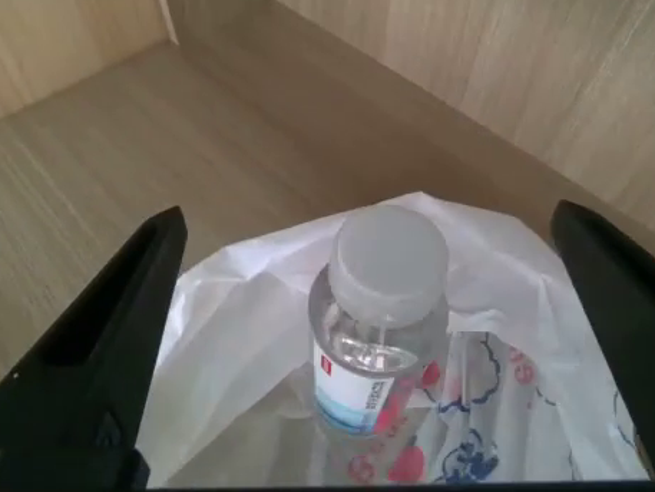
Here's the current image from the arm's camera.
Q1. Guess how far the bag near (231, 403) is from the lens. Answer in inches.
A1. 11.4

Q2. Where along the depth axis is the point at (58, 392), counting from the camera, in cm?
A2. 7.1

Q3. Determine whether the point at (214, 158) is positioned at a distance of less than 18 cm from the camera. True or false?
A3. false

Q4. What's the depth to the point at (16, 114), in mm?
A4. 465

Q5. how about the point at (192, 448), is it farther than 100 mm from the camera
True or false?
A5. true

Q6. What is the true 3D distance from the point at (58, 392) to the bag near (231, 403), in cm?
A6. 23.2

